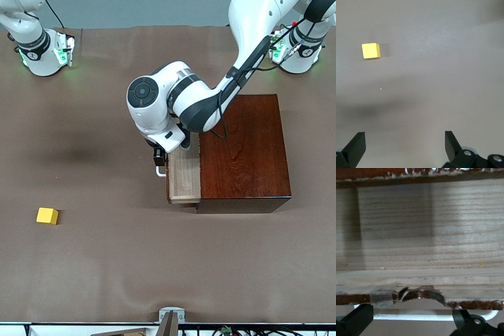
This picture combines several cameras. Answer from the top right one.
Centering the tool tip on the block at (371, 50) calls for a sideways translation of 14 centimetres left.
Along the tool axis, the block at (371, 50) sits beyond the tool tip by 33 centimetres.
